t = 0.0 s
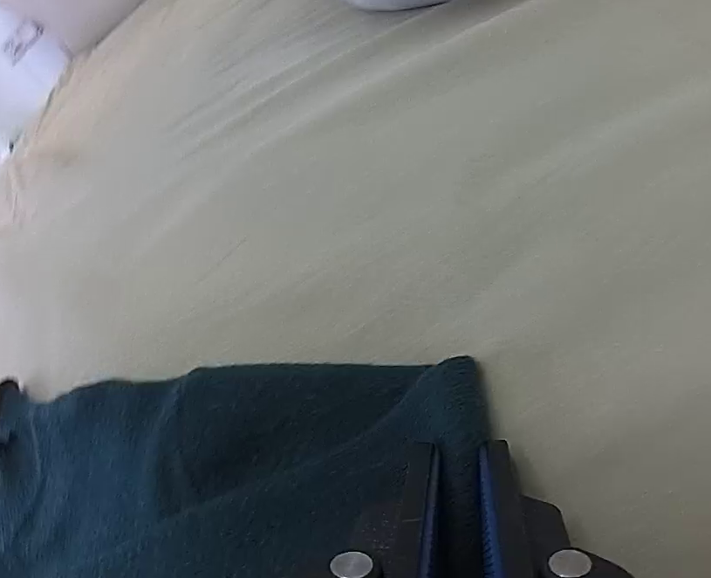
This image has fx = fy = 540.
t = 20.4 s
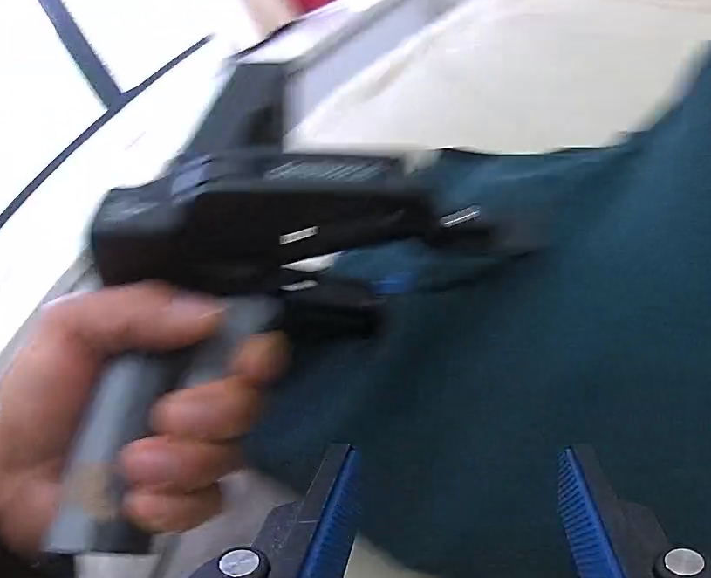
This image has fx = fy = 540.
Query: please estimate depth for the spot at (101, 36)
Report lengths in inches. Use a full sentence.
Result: By my estimate, the spot at (101, 36) is 84.2 inches from the camera.
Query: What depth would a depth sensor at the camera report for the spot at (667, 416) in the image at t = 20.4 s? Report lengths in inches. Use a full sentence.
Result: Relative to the camera, the spot at (667, 416) in the image at t = 20.4 s sits at a depth of 5.7 inches.
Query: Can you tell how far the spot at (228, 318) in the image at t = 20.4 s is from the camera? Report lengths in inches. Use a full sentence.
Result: The range from the camera to the spot at (228, 318) in the image at t = 20.4 s is 7.3 inches.
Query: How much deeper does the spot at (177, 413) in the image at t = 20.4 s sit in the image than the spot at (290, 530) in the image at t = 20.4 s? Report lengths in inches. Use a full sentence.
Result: The depth gap between the spot at (290, 530) in the image at t = 20.4 s and the farther spot at (177, 413) in the image at t = 20.4 s is 3.0 inches.
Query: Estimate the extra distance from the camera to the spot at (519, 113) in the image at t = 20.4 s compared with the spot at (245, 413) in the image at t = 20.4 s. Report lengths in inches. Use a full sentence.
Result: How much farther the spot at (519, 113) in the image at t = 20.4 s is than the spot at (245, 413) in the image at t = 20.4 s from the camera: 8.2 inches.
